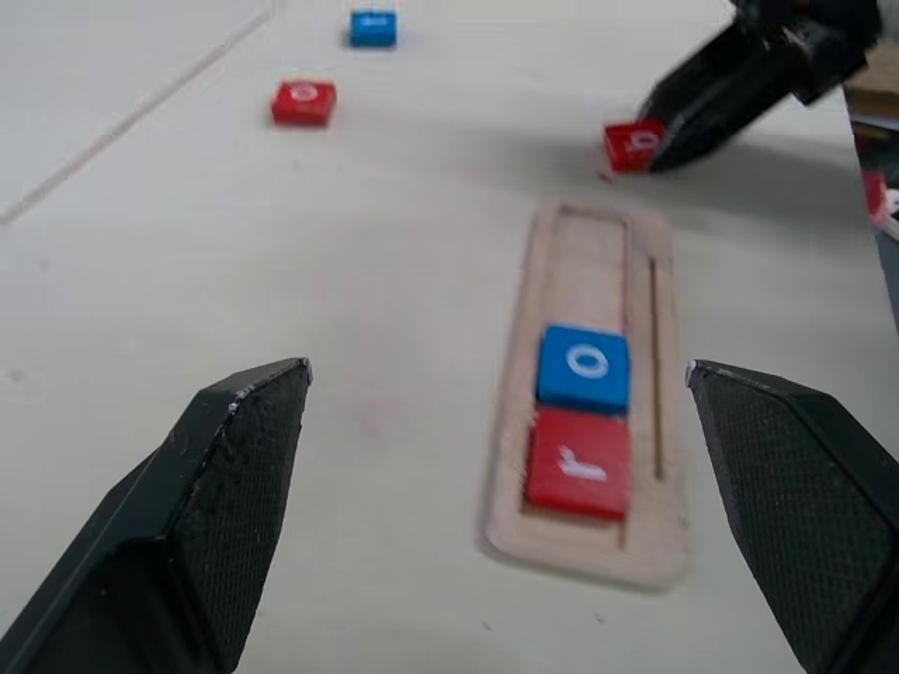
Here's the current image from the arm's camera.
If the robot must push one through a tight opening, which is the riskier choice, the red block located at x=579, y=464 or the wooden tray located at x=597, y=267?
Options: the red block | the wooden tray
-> the wooden tray
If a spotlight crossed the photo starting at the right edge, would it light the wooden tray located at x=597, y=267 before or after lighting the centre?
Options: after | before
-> before
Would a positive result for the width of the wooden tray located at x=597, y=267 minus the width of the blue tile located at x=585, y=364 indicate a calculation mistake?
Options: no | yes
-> no
